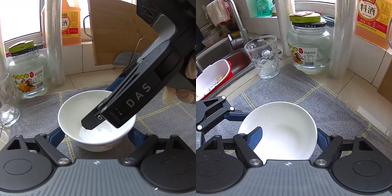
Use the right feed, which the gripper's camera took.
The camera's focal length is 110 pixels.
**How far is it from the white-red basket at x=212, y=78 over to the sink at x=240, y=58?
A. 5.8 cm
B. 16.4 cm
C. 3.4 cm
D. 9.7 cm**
B.

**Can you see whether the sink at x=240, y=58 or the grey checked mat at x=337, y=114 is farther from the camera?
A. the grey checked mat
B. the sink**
B.

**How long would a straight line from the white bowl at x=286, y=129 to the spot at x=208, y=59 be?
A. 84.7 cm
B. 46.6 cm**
A.

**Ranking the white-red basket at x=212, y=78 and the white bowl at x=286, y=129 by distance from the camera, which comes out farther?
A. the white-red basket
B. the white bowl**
A.

